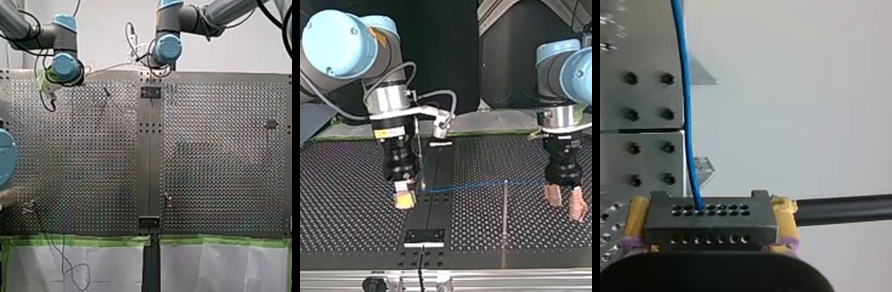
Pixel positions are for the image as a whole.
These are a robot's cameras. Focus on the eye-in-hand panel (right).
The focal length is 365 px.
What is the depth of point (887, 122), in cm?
39.2
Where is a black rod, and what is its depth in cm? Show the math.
Location: (873, 206)
Edges: (878, 195), (880, 219)
Span in pixels = √((880 - 878)² + (219 - 195)²) = 24 px
Physical span ≈ 2.7 cm
Distance = focal length × physical span / span in pixels = 365 × 2.7 / 24 = 41.1 cm
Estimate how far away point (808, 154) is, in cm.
39.0
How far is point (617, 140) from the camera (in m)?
0.315
